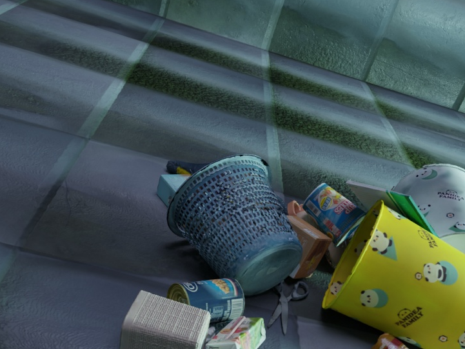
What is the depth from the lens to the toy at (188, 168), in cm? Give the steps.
Opposite edges: (156, 193), (282, 193)
Actual size parallel to the image plane ≈ 29.0 cm
Size in pixels = 282 - 156 = 126 px
Focal length ≈ 590 px
Depth = focal length * actual size / size in pixels = 590 * 29.0 / 126 = 135.8 cm
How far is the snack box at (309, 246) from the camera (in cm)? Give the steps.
Opposite edges: (296, 216), (296, 279)
Actual size parallel to the image plane ≈ 12.6 cm
Size in pixels = 279 - 216 = 63 px
Depth = focal length * actual size / size in pixels = 590 * 12.6 / 63 = 118.0 cm
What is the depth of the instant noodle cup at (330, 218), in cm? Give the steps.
Opposite edges: (307, 197), (354, 231)
Actual size parallel to the image plane ≈ 12.1 cm
Size in pixels = sqrt((354 - 307)^2 + (231 - 197)^2) = 58 px
Depth = focal length * actual size / size in pixels = 590 * 12.1 / 58 = 123.1 cm
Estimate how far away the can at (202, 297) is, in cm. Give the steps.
Opposite edges: (166, 297), (242, 290)
Actual size parallel to the image plane ≈ 12.6 cm
Size in pixels = sqrt((242 - 166)^2 + (297 - 290)^2) = 76 px
Depth = focal length * actual size / size in pixels = 590 * 12.6 / 76 = 97.8 cm
